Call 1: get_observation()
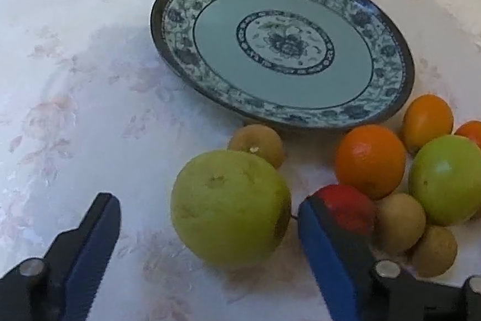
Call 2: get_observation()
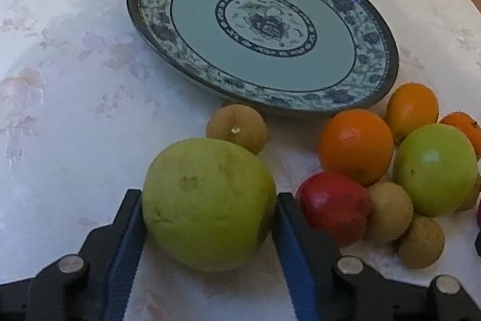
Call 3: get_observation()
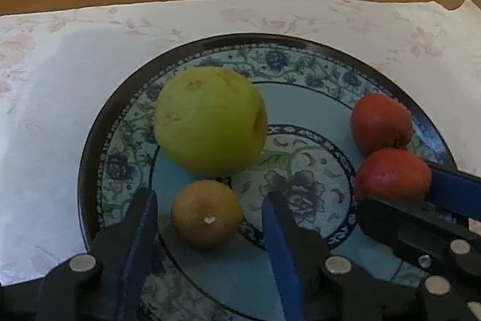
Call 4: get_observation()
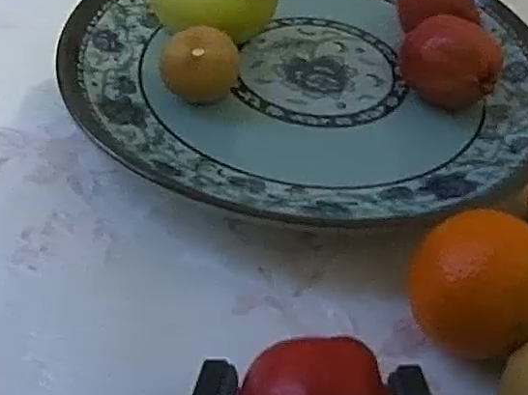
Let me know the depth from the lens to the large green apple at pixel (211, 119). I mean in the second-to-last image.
11.8 cm
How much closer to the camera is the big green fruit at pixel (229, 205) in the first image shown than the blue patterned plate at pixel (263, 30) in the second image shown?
10.4 cm
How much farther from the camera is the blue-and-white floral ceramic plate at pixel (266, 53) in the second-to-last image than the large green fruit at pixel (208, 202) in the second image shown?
9.5 cm
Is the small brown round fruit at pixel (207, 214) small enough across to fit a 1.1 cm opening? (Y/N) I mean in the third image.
N
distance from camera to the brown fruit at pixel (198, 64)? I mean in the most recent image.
17.0 cm
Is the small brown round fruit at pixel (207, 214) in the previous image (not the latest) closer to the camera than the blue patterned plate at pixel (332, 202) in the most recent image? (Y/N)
Y
